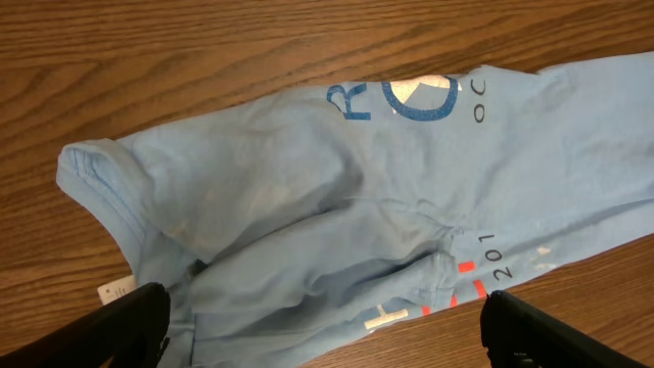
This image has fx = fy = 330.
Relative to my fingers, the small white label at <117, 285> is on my left.
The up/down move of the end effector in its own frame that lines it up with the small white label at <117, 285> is 86 millimetres down.
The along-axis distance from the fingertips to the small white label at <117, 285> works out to 98 millimetres.
